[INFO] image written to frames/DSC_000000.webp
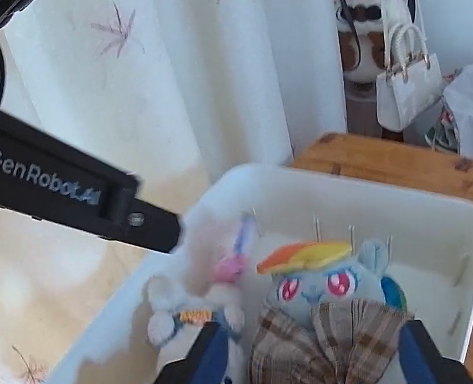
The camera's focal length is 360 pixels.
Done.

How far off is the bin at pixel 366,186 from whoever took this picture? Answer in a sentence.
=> Along the camera's viewing axis, the bin at pixel 366,186 is 10.9 inches out.
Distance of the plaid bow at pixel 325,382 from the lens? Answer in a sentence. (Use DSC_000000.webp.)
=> The camera is separated from the plaid bow at pixel 325,382 by 7.1 inches.
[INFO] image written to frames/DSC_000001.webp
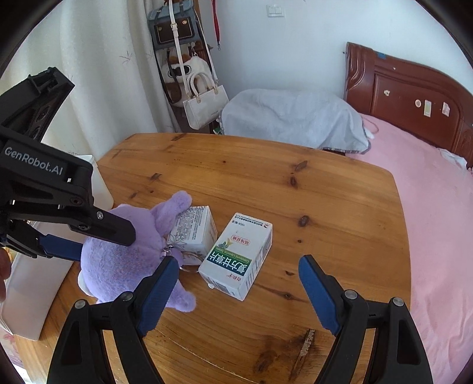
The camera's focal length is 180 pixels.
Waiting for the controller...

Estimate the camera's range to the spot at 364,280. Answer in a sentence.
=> Seen from the camera, the spot at 364,280 lies at a depth of 5.0 inches.
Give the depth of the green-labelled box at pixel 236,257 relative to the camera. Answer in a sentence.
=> In camera coordinates, the green-labelled box at pixel 236,257 has a depth of 5.0 inches.
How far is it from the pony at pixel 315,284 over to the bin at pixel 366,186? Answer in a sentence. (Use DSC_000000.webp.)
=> Taking depth into account, the pony at pixel 315,284 and the bin at pixel 366,186 are 3.8 inches apart.
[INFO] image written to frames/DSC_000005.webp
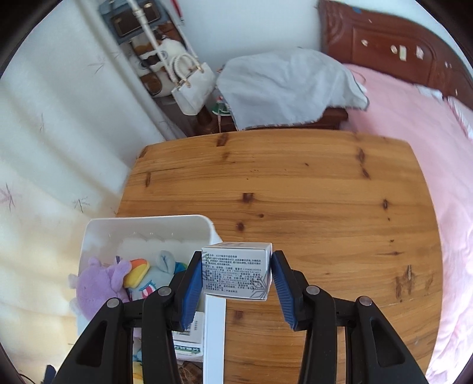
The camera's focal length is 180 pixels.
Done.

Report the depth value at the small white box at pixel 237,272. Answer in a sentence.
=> In this image, the depth of the small white box at pixel 237,272 is roughly 3.8 inches.
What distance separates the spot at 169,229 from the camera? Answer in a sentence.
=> Looking through the camera, the spot at 169,229 is about 8.9 inches away.
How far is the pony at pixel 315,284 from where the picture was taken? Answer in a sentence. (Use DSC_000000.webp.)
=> The pony at pixel 315,284 lies at roughly 9.0 inches from the camera.
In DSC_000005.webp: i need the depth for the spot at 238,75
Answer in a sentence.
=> The image puts the spot at 238,75 at a depth of 21.3 inches.
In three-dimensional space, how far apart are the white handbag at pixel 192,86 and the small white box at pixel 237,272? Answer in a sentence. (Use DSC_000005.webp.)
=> The distance separating the white handbag at pixel 192,86 and the small white box at pixel 237,272 is roughly 25.6 inches.
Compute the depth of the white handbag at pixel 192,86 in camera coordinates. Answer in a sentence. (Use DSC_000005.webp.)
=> By my estimate, the white handbag at pixel 192,86 is 20.5 inches from the camera.
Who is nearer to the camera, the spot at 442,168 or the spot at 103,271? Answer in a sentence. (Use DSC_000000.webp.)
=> Between the spot at 442,168 and the spot at 103,271, the lens is nearest to the spot at 103,271.
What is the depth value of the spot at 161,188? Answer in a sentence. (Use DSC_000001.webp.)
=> Looking through the camera, the spot at 161,188 is about 9.7 inches away.
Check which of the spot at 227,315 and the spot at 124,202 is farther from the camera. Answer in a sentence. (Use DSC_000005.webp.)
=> Between the spot at 227,315 and the spot at 124,202, the one lying at greater depth is the spot at 124,202.
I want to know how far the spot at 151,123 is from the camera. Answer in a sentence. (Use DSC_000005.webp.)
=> Along the camera's viewing axis, the spot at 151,123 is 17.5 inches out.
